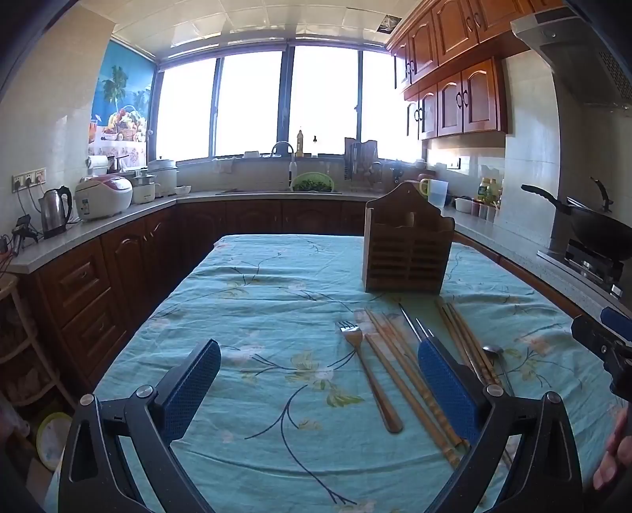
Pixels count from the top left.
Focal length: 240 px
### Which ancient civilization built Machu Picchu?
The Inca built Machu Picchu.

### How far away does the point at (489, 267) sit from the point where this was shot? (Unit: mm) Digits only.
534

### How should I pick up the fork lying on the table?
Grip it across the middle of its handle and keep clear of the tines.

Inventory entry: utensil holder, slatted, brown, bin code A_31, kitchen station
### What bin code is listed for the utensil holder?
The bin code is A_31.

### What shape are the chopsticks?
They are long, thin, straight sticks.

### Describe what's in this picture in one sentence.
A robot-style gripper reaches over a cloth-covered table with cutlery, chopsticks and a brown slatted holder, in a kitchen with wooden cabinets and a wide window.

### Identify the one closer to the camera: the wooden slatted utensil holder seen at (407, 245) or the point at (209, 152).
wooden slatted utensil holder seen at (407, 245)

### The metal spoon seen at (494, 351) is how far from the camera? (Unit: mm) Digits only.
260

